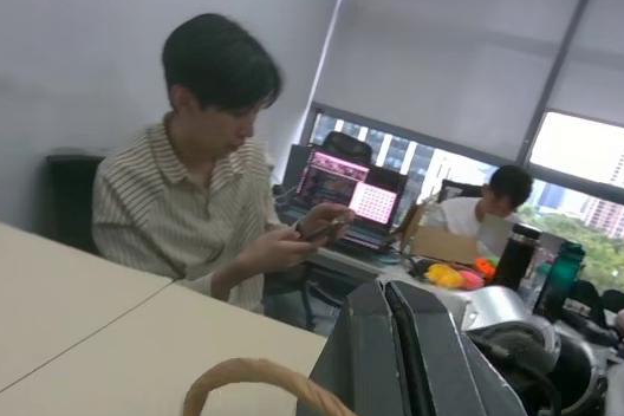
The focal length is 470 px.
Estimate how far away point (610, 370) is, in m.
0.379
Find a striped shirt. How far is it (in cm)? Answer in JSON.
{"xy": [160, 223], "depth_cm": 93.1}
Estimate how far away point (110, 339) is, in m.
0.522
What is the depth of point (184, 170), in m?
0.918
